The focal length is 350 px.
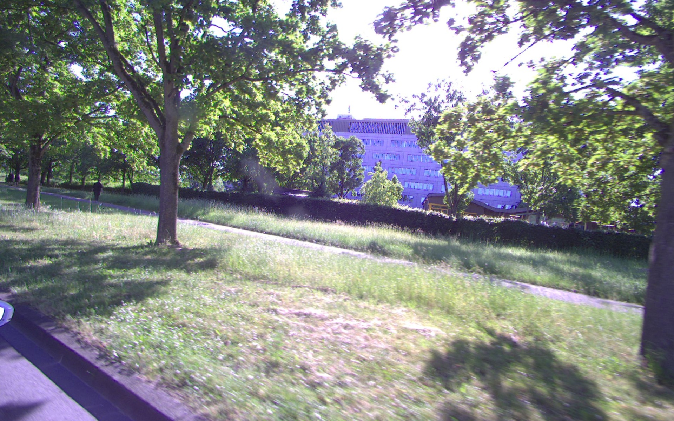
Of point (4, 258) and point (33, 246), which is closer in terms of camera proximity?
point (4, 258)

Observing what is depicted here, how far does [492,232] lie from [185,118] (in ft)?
81.8

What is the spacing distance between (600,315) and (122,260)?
319 inches

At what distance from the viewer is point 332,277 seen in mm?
6452

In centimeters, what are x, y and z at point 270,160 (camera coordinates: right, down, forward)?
(-259, -217, 1319)

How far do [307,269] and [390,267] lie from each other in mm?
1690

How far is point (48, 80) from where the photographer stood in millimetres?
13181

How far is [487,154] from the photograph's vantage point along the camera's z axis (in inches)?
324

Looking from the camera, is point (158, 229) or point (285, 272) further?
point (158, 229)

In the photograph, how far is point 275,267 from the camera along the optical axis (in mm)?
6846

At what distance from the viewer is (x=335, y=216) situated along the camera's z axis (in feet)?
103

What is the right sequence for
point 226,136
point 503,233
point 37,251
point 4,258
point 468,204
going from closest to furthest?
point 4,258
point 37,251
point 226,136
point 503,233
point 468,204

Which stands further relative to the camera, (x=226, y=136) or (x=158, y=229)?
(x=226, y=136)

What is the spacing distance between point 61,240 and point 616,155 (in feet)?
41.4

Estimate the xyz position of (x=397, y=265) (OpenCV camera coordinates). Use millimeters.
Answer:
(1252, 944, 7408)

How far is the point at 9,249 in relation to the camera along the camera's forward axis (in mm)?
6276

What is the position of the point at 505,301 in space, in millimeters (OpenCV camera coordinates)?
(3044, 1430, 6322)

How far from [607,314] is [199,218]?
19.8 meters

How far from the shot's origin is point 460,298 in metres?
6.41

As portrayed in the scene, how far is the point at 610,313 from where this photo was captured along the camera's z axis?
18.2ft

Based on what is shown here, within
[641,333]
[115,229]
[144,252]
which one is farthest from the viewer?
[115,229]

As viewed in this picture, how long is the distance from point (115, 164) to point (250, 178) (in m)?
15.9

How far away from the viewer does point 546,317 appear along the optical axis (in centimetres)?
575
